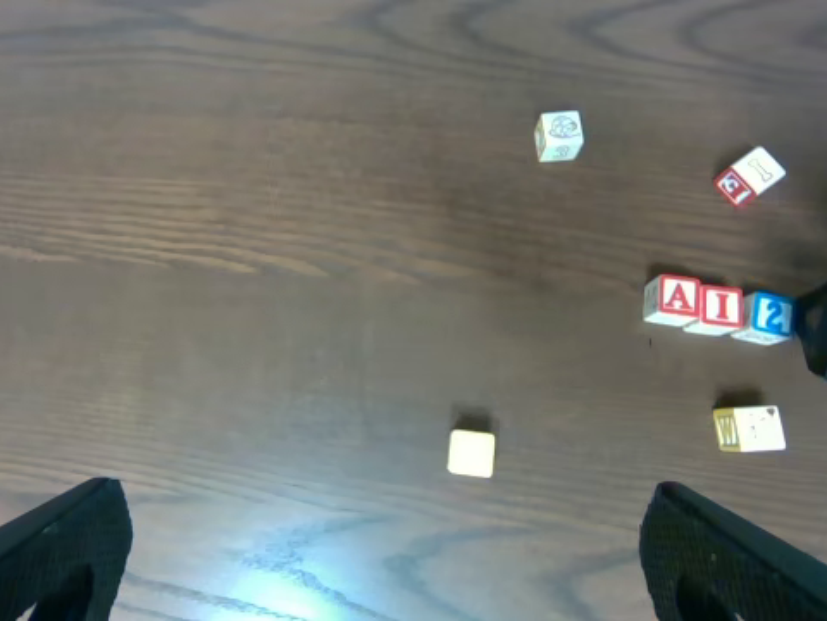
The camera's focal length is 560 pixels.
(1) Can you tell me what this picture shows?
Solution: Several small printed toy blocks are spread over a dark wooden surface, with two black gripper fingers at the bottom corners.
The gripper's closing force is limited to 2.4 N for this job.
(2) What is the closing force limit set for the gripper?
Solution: 2.4 N
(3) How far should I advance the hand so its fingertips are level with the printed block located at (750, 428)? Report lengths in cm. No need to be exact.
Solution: 24
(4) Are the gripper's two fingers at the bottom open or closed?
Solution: Open
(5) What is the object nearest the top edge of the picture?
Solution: A small white printed block
